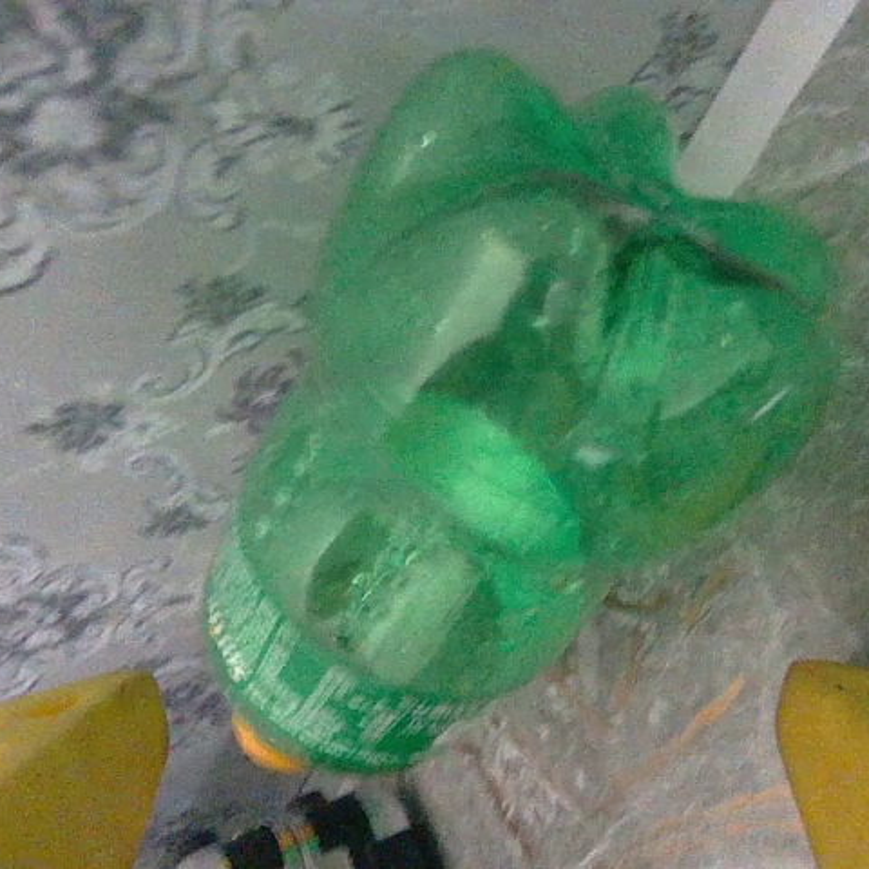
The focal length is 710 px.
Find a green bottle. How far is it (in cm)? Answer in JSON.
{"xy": [518, 417], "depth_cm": 7.1}
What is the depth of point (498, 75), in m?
0.076
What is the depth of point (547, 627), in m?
0.104
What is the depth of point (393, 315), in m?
0.076
